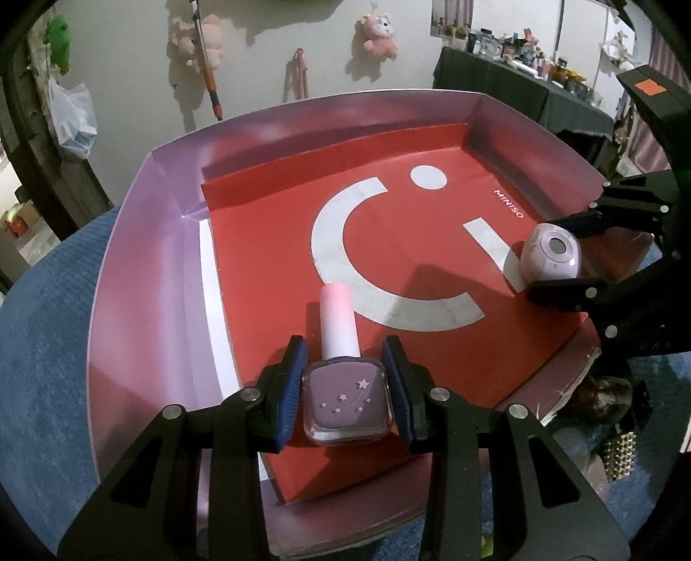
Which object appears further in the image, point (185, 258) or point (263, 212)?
point (263, 212)

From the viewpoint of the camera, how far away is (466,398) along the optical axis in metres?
0.110

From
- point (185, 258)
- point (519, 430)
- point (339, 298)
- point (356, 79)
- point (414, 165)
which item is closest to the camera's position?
point (519, 430)

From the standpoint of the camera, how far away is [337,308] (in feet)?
0.409

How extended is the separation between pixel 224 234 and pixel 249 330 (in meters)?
0.080

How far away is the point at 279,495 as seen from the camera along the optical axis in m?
0.085

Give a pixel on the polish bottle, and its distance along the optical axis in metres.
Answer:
(343, 398), 0.095 metres

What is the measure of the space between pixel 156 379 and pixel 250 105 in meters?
1.197

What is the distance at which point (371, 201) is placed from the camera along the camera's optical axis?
0.633ft

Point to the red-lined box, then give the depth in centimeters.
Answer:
[129,268], 9.7 centimeters

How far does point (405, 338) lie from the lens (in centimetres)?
13.2

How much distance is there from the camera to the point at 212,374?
0.121m

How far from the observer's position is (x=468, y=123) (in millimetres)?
222

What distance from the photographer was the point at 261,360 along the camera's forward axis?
0.417 feet

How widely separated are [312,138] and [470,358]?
18.7cm

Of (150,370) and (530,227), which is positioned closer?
(150,370)

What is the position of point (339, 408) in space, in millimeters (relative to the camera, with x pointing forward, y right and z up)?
(93, -1, -51)

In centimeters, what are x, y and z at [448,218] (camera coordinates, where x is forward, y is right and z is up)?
(18.3, 7.8, 4.3)

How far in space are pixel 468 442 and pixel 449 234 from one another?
5.78 inches
